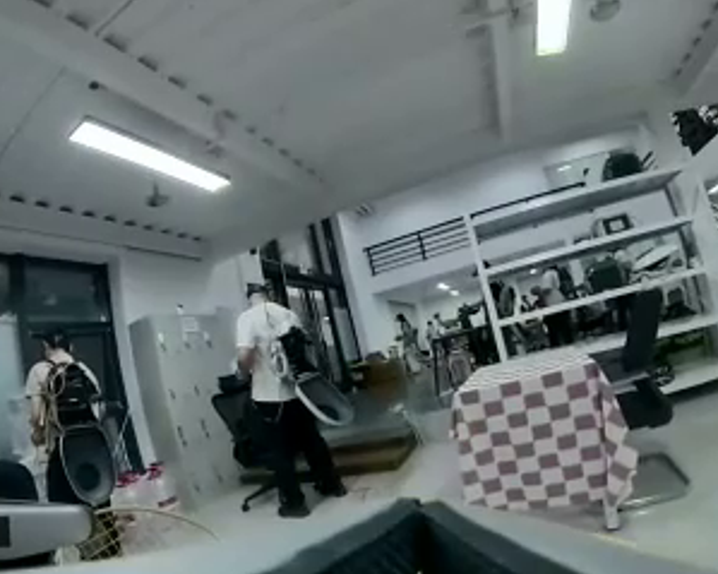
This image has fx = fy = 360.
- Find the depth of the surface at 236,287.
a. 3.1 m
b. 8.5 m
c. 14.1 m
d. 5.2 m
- d.
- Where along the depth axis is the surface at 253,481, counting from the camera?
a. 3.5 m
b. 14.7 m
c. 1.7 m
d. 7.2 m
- a.
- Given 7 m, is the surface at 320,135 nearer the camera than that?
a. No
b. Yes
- b.
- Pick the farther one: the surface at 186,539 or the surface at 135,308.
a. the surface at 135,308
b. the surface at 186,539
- a.
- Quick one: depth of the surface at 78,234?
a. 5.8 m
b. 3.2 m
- b.
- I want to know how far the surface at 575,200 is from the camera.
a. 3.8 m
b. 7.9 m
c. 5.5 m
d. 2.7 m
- d.
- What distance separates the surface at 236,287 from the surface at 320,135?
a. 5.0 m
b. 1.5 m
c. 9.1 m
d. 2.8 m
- d.
